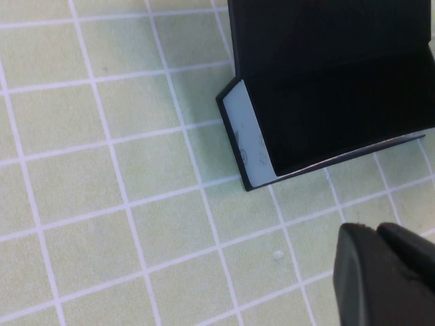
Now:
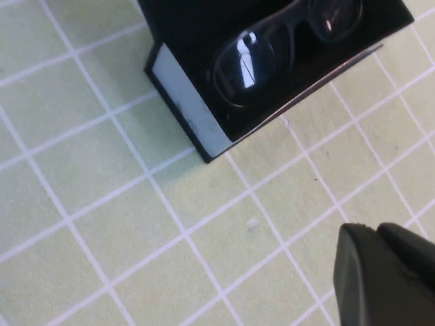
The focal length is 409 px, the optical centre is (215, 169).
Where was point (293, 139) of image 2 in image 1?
[331, 192]
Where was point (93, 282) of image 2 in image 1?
[133, 264]
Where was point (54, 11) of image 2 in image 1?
[160, 33]
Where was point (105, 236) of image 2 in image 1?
[153, 228]
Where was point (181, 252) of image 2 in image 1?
[211, 261]
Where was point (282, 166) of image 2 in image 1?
[315, 212]
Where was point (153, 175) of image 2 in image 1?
[204, 188]
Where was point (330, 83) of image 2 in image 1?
[374, 153]
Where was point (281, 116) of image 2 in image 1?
[325, 169]
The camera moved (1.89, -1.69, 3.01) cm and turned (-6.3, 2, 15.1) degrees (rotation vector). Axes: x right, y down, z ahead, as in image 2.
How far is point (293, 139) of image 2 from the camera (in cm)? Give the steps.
In image 1: (331, 192)
Lens distortion: small
Without the rotation = (331, 192) rotated by (6.3, -2, -15.1) degrees = (312, 118)
Parallax in y = 118 - 139 = -21 px
Pixels from centre = 118 - 169 = -51 px
Depth = (focal length * move down - pixels from centre * move ahead) / parallax = (409 * (-1.69) - (-51) * 3.01) / (-21) = (-691.21 - (-153.51)) / (-21) = -537.7 / (-21) = 25.6 cm
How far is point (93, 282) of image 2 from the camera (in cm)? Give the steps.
In image 1: (133, 264)
Lens distortion: small
Without the rotation = (133, 264) rotated by (6.3, -2, -15.1) degrees = (142, 238)
Parallax in x = 142 - 93 = 49 px
Pixels from centre = 142 - 215 = -73 px
Depth = (focal length * move right - pixels from centre * move ahead) / parallax = (409 * 1.89 - (-73) * 3.01) / 49 = (773.01 - (-219.73)) / 49 = 992.74 / 49 = 20.3 cm
